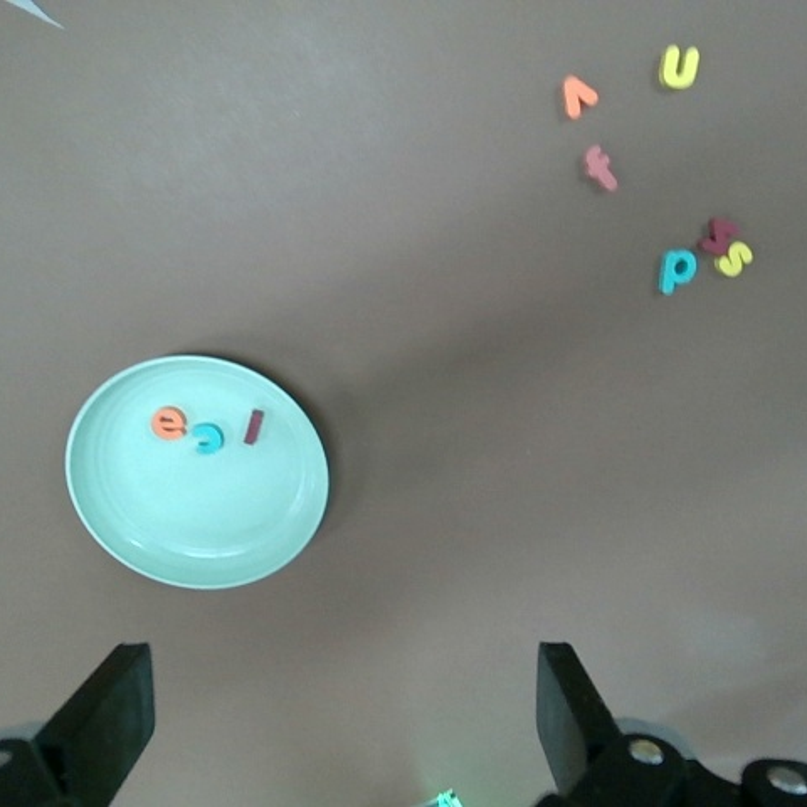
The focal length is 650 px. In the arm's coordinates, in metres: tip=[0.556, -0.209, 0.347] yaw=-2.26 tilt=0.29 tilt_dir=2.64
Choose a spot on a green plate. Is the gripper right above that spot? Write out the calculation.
Green plate: at (199, 506)
Where the gripper would land: (347, 326)
Offset right in the picture: about -0.126 m
Offset up in the picture: about -0.141 m
Picture right, in the arm's axes = (cos(yaw), sin(yaw)) = (cos(-2.26), sin(-2.26)) = (-0.636, -0.772)
Picture up, in the arm's axes = (-sin(yaw), cos(yaw)) = (0.772, -0.636)
Move = offset right * picture right + offset up * picture up = -0.126 * (-0.636, -0.772) + (-0.141) * (0.772, -0.636) = (-0.029, 0.187) m
Goal = tip + move = (0.556, -0.209) + (-0.029, 0.187) = (0.527, -0.022) m
Distance to move = sqrt((-0.029)^2 + 0.187^2) = 0.189 m
Lined up (within 0.02 m)? 0.189 >= 0.02, so no
